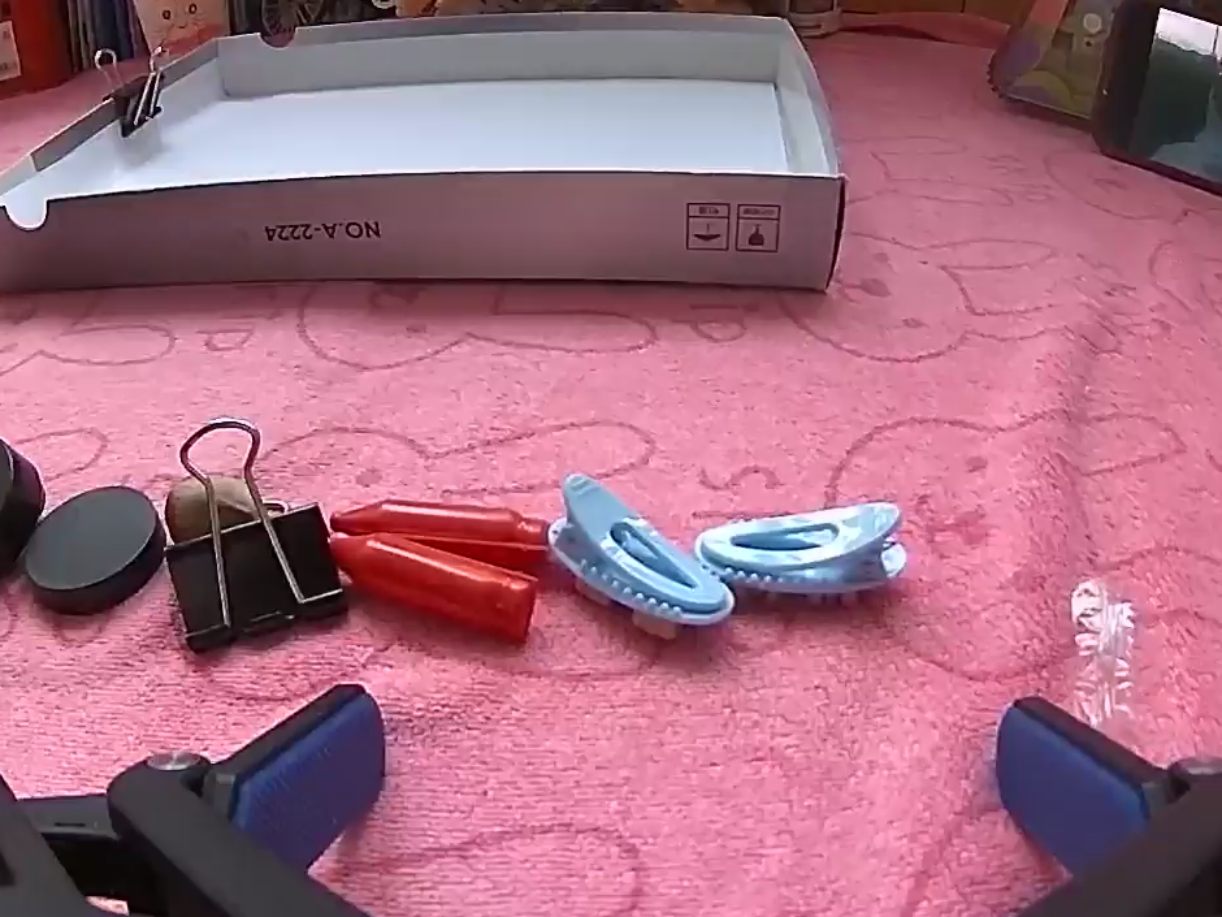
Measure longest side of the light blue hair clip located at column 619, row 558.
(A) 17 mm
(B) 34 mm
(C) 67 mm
(B)
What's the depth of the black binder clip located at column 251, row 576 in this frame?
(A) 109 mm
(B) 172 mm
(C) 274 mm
(B)
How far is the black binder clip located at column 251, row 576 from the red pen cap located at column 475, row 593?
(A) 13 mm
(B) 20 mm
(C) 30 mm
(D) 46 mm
(D)
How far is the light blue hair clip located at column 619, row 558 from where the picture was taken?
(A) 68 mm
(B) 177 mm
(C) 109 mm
(B)
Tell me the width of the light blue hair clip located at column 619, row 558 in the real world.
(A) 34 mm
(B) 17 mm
(B)
